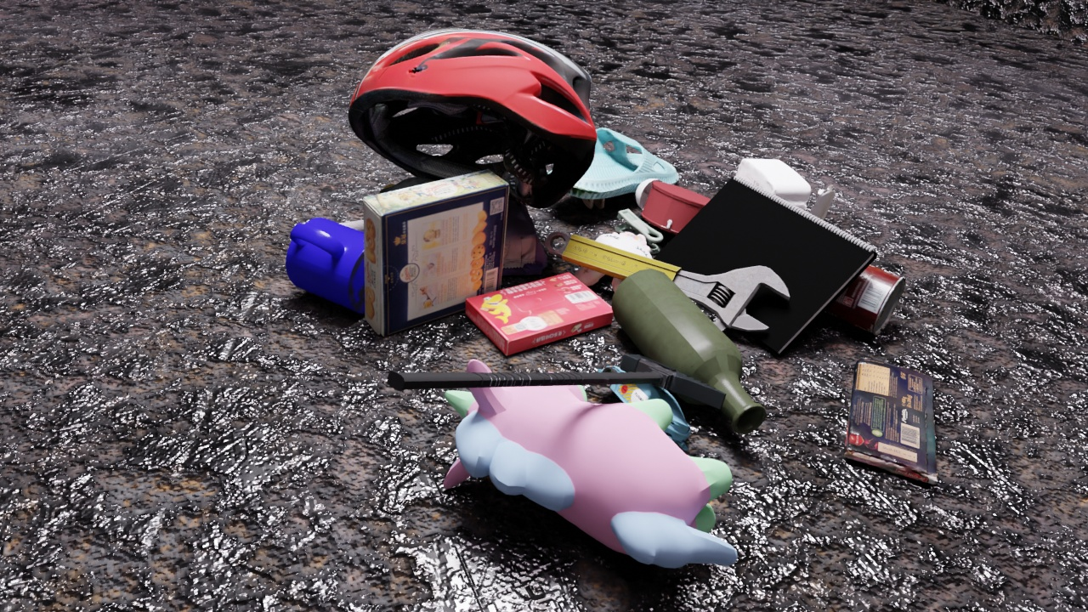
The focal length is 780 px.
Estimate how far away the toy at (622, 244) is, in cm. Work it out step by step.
Endpoints: (585, 284), (639, 234)
Real size ≈ 8.7 cm
Size in the image = √((639 - 585)² + (284 - 234)²) = 74 px
Distance from the camera = focal length × real size / size in the image = 780 × 8.7 / 74 = 91.7 cm
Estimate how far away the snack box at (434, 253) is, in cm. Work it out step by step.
Endpoints: (504, 180), (374, 331)
Real size ≈ 20.1 cm
Size in the image = √((504 - 374)² + (331 - 180)²) = 199 px
Distance from the camera = focal length × real size / size in the image = 780 × 20.1 / 199 = 78.8 cm
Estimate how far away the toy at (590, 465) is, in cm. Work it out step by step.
Endpoints: (455, 439), (729, 489)
Real size ≈ 20.6 cm
Size in the image = √((729 - 455)² + (489 - 439)²) = 279 px
Distance from the camera = focal length × real size / size in the image = 780 × 20.6 / 279 = 57.6 cm
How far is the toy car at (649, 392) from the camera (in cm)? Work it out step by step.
Endpoints: (605, 367), (690, 434)
Real size ≈ 9.5 cm
Size in the image = √((690 - 605)² + (434 - 367)²) = 108 px
Distance from the camera = focal length × real size / size in the image = 780 × 9.5 / 108 = 68.6 cm
